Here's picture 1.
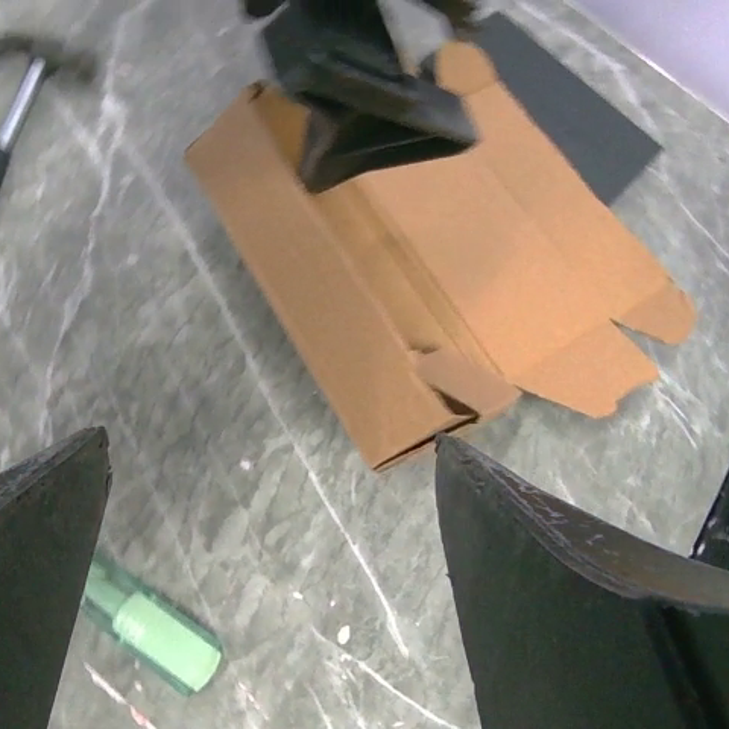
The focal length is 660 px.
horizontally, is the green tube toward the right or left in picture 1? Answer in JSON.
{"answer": "left"}
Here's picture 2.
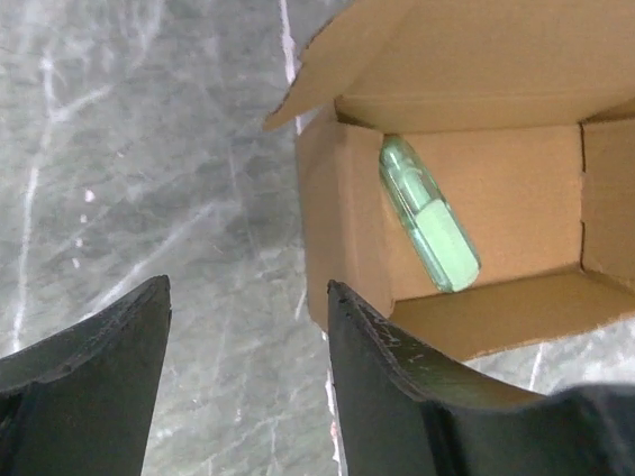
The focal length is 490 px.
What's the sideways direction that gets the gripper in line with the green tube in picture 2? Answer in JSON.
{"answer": "right"}
